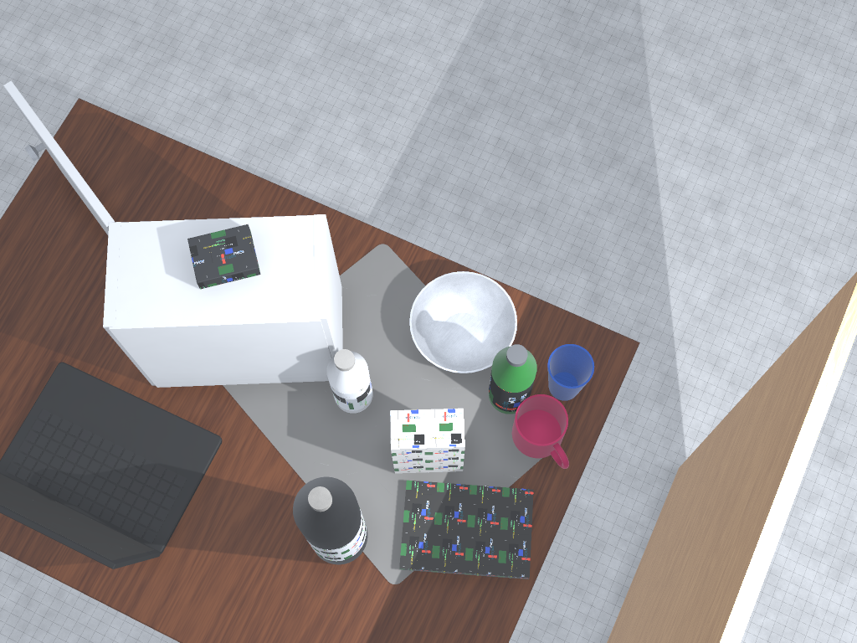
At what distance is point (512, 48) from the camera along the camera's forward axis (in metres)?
2.815

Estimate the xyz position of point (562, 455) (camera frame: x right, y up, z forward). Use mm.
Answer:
(203, -202, 1771)

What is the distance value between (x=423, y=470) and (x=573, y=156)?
1.136 metres

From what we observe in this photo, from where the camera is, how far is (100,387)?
1879mm

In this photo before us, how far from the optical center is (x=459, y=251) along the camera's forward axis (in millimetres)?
2643

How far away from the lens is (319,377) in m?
1.867

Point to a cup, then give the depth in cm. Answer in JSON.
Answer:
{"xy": [569, 371], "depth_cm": 188.1}

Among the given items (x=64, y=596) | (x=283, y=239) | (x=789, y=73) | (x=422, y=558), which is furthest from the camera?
(x=789, y=73)

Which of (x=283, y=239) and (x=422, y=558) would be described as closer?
(x=283, y=239)

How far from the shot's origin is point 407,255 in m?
1.962

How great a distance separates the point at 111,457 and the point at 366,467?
0.401 m

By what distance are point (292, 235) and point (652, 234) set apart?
1.217 metres

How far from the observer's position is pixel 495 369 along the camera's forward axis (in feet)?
5.685

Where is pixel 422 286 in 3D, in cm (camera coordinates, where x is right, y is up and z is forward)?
(-1.0, 5.7, 194.1)

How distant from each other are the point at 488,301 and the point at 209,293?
489 mm

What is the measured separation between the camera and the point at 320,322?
1.621 metres

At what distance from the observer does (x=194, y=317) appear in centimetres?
161.9

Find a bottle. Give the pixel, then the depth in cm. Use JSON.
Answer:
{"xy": [511, 378], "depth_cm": 171.5}

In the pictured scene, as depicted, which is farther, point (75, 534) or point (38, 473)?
point (38, 473)
